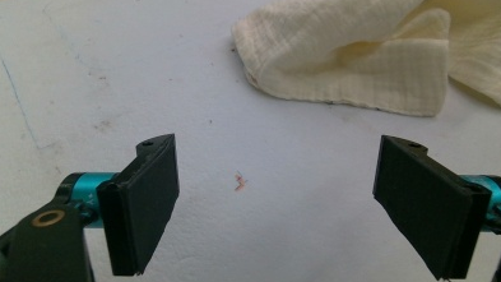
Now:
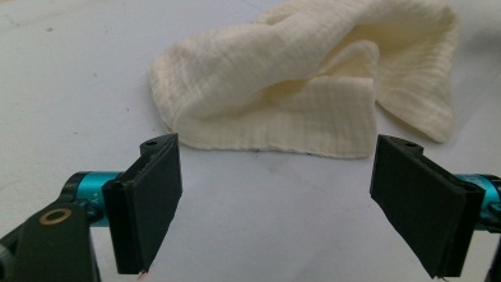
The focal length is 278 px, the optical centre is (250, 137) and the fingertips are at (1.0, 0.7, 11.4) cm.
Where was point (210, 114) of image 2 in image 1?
[292, 68]
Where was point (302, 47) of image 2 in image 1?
[386, 7]
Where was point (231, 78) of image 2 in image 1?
[318, 33]
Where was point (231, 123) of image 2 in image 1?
[307, 78]
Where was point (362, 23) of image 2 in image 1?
out of view
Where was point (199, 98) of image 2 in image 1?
[287, 50]
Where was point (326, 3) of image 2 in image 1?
out of view
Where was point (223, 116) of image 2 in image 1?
[301, 72]
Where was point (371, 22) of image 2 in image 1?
out of view
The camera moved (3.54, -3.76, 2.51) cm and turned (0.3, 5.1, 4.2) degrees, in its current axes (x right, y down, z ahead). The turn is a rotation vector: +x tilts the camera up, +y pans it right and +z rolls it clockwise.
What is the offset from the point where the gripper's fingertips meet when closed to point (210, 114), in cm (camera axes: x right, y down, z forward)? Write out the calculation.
In image 1: (292, 68)
Lens distortion: small
Corrected for the turn = (292, 68) rotated by (-0.3, -5.1, -4.2) degrees = (262, 68)
Disparity in x = 262 - 210 = 52 px
Pixels from centre = 262 - 250 = 12 px
Depth = (focal length · move right - pixels from centre · move ahead) / disparity = (278 · 3.54 - 12 · 2.51) / 52 = (984.12 - 30.12) / 52 = 954 / 52 = 18.3 cm
Right of the camera = (x - centre x) · depth / focal length = (210 - 250) · 18.3 / 278 = -2.6 cm
Down from the camera = (y - centre y) · depth / focal length = (114 - 137) · 18.3 / 278 = -1.5 cm
Offset = (right, down, depth) - fingertips = (-2.6, -1.5, 18.3) - (1.0, 0.7, 11.4) = (-3.6, -2.2, 6.9) cm
Between the fingers? no
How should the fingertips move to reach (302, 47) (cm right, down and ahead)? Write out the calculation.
In image 1: (386, 7)
Lens distortion: small
Corrected for the turn = (386, 7) rotated by (-0.3, -5.1, -4.2) degrees = (347, 5)
Disparity in x = 347 - 302 = 45 px
Pixels from centre = 347 - 250 = 97 px
Depth = (focal length · move right - pixels from centre · move ahead) / disparity = (278 · 3.54 - 97 · 2.51) / 45 = (984.12 - 243.47) / 45 = 740.65 / 45 = 16.5 cm
Right of the camera = (x - centre x) · depth / focal length = (302 - 250) · 16.5 / 278 = 3.1 cm
Down from the camera = (y - centre y) · depth / focal length = (47 - 137) · 16.5 / 278 = -5.3 cm
Offset = (right, down, depth) - fingertips = (3.1, -5.3, 16.5) - (1.0, 0.7, 11.4) = (2.1, -6.0, 5.1) cm
Between the fingers? no
